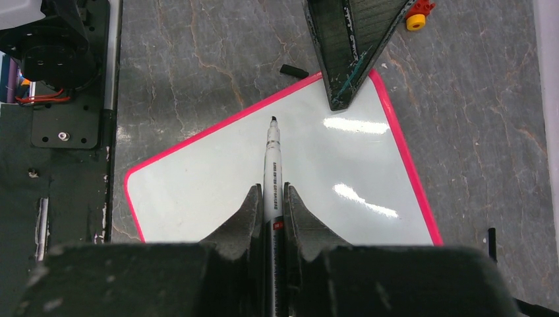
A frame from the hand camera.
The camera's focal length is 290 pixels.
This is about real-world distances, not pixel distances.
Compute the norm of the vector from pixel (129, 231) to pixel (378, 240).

291 mm

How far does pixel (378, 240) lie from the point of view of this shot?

202 mm

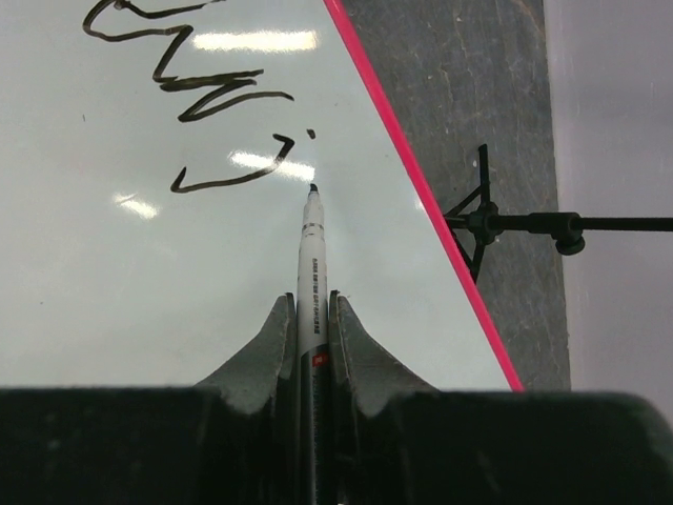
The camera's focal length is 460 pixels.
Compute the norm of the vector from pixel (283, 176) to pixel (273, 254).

40 mm

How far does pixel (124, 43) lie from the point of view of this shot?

195 mm

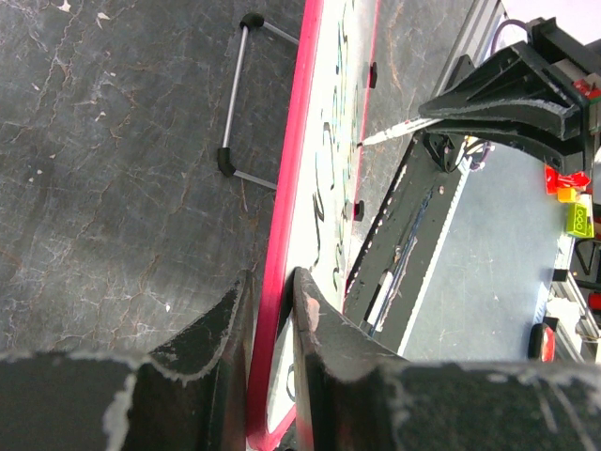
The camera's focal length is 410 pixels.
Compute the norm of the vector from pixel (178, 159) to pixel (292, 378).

229 mm

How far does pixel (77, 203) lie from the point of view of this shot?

269 mm

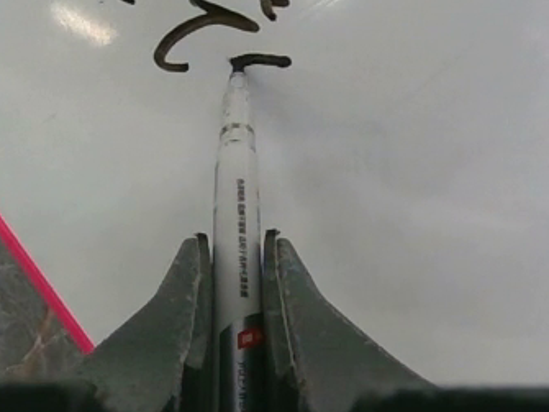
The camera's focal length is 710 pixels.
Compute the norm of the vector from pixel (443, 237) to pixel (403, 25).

60 mm

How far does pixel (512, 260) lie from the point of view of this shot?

195 mm

